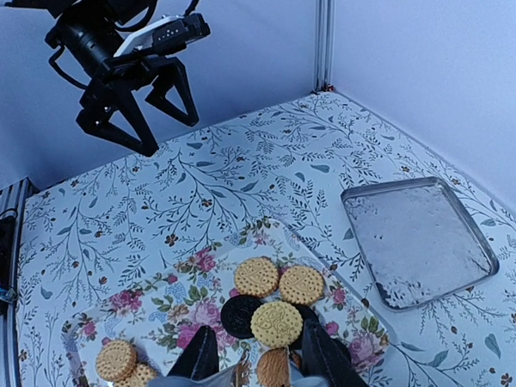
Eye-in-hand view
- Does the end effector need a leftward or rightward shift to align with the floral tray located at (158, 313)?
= left
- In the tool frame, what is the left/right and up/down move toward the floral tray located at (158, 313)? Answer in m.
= left 0.106 / down 0.158
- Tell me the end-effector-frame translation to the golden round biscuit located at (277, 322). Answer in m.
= right 0.019 / down 0.135 / forward 0.114
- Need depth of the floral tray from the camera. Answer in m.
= 0.285
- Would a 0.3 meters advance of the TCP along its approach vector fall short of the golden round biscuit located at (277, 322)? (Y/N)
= N
